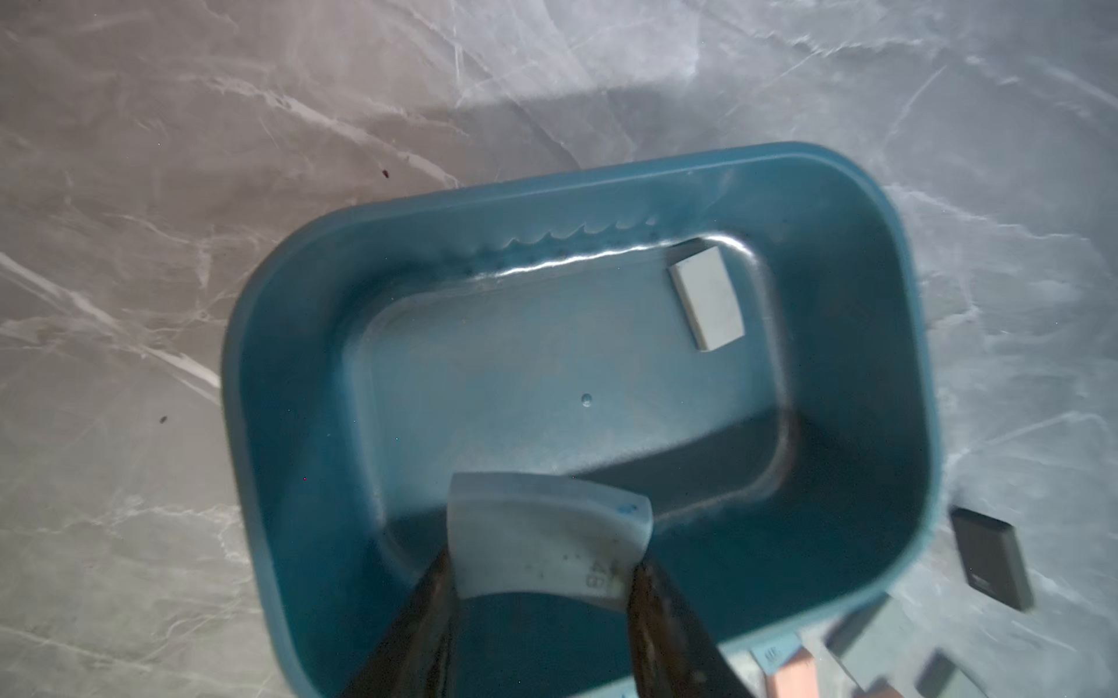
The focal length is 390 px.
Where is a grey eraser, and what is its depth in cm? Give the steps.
Location: (708, 299)
Edge pixels: (691, 255), (726, 343)
Size in the image = sqrt((726 - 691)^2 + (343 - 255)^2) = 95 px
Real size ≈ 4.5 cm
Depth = focal length * real size / size in the image = 390 * 4.5 / 95 = 18.5 cm
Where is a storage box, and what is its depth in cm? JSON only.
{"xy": [846, 314], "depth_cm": 17.5}
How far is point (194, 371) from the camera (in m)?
0.172
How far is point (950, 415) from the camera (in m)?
0.233
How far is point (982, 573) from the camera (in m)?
0.227
